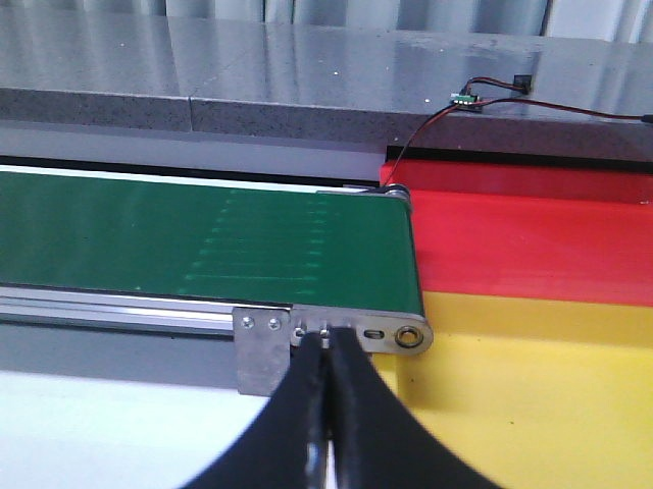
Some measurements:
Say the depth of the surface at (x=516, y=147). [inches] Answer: Approximately 21.3 in.
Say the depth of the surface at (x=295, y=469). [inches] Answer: Approximately 2.5 in.
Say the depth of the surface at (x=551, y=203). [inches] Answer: Approximately 22.3 in.
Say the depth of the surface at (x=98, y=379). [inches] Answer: Approximately 12.9 in.
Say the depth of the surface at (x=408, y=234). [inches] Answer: Approximately 14.4 in.
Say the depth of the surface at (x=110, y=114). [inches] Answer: Approximately 22.3 in.
